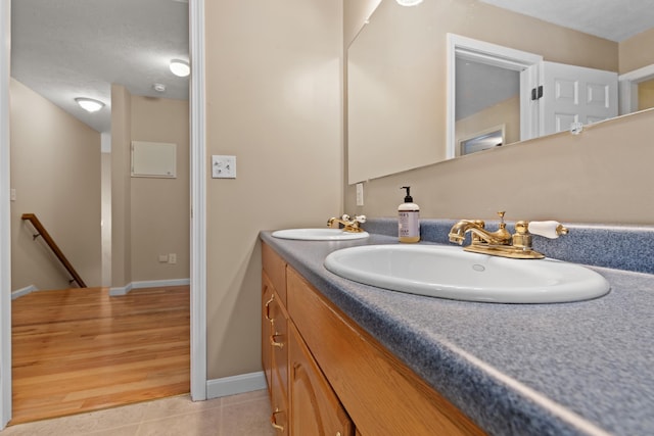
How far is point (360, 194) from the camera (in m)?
1.585
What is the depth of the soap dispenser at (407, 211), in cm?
98.9
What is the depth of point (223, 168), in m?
1.479
